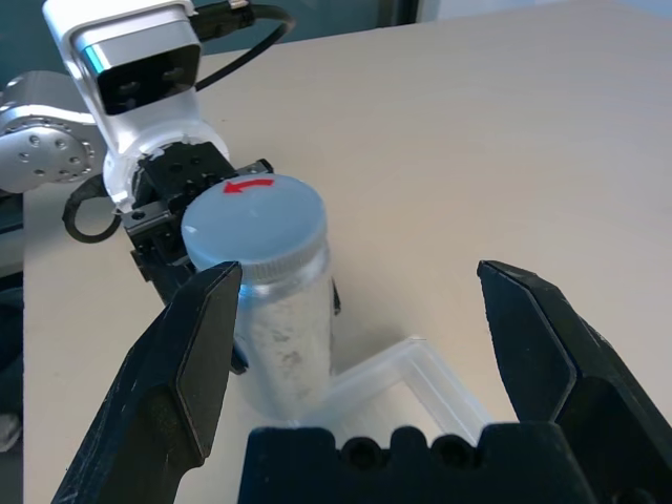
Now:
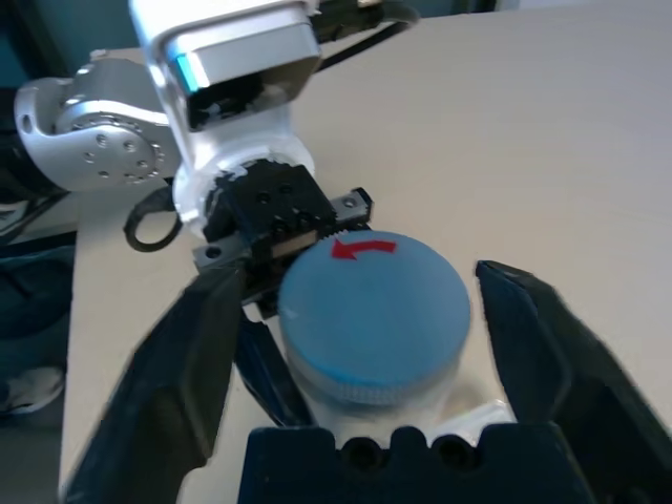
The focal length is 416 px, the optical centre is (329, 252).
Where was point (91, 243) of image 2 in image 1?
[40, 251]
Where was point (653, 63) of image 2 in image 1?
[546, 59]
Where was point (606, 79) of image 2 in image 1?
[507, 74]
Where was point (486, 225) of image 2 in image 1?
[408, 202]
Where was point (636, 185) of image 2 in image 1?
[535, 158]
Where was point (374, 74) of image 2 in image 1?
[302, 83]
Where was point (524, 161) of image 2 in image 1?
[439, 146]
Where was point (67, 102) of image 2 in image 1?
[4, 105]
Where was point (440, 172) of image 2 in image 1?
[365, 162]
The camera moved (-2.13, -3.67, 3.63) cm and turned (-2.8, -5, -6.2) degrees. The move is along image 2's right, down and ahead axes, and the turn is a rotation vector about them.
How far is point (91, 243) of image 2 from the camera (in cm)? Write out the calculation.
Match in image 1: (40, 251)
Lens distortion: small
With the camera's turn undone = (40, 251) rotated by (2.8, 5, 6.2) degrees = (93, 204)
Shift in y = 204 - 243 = -39 px
Pixels from centre = 204 - 252 = -48 px
Depth = (focal length * move down - pixels from centre * move ahead) / shift = (416 * (-3.67) - (-48) * 3.63) / (-39) = (-1526.72 - (-174.24)) / (-39) = -1352.48 / (-39) = 34.7 cm
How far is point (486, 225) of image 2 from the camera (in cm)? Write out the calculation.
Match in image 1: (408, 202)
Lens distortion: small
With the camera's turn undone = (408, 202) rotated by (2.8, 5, 6.2) degrees = (453, 191)
Shift in y = 191 - 225 = -34 px
Pixels from centre = 191 - 252 = -61 px
Depth = (focal length * move down - pixels from centre * move ahead) / shift = (416 * (-3.67) - (-61) * 3.63) / (-34) = (-1526.72 - (-221.43)) / (-34) = -1305.29 / (-34) = 38.4 cm
